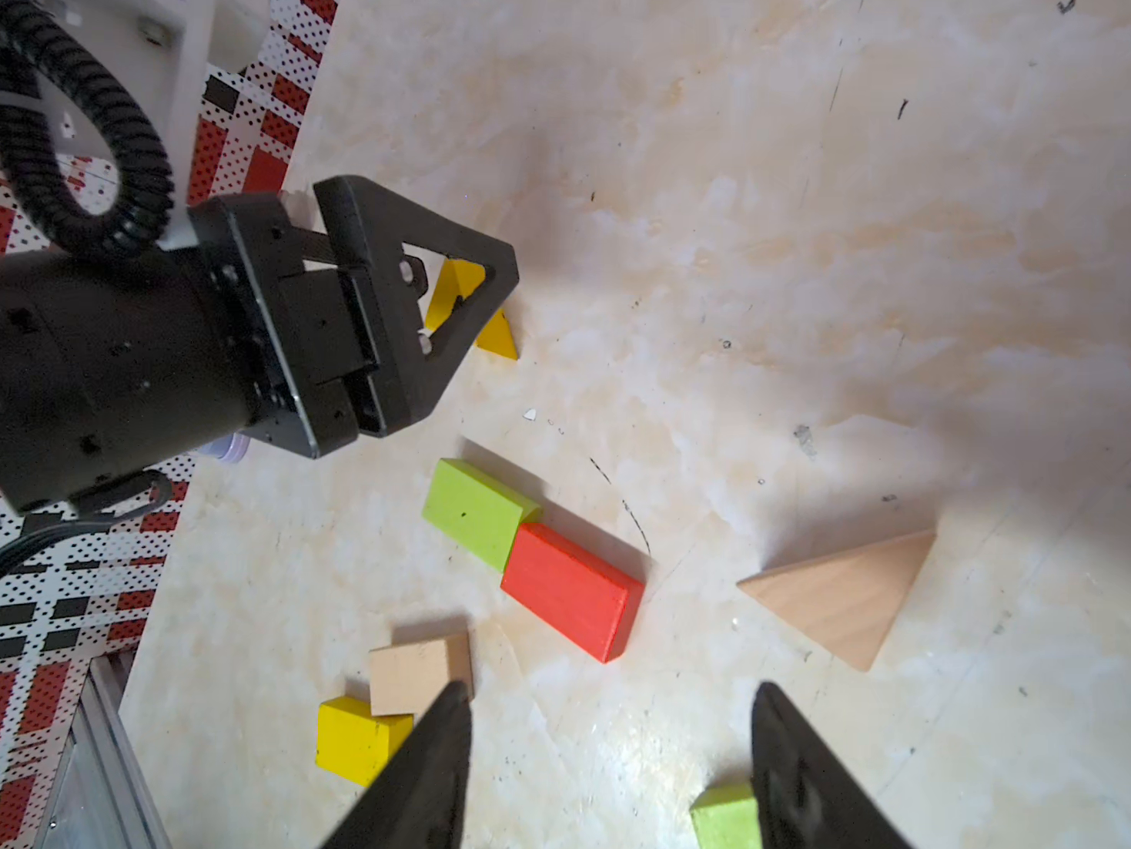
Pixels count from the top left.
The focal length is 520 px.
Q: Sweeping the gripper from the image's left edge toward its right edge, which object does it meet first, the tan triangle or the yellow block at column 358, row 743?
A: the yellow block
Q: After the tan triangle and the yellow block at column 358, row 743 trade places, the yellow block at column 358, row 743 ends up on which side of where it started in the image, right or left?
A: right
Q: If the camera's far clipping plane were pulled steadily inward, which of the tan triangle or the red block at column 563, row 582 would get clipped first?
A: the red block
